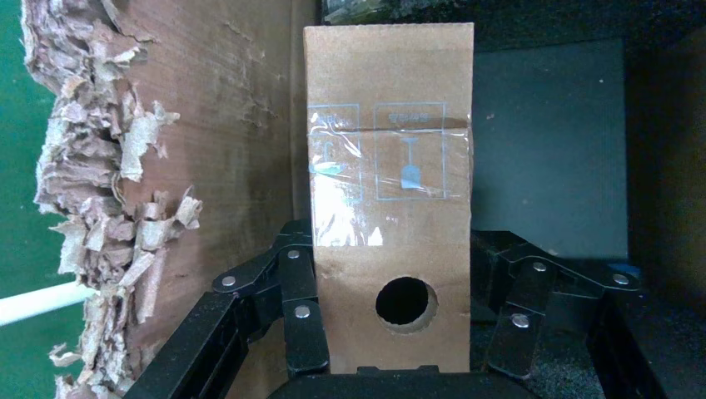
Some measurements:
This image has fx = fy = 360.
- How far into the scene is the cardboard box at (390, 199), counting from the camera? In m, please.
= 0.13
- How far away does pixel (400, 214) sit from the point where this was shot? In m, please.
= 0.13
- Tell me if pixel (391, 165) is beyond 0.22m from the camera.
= nope
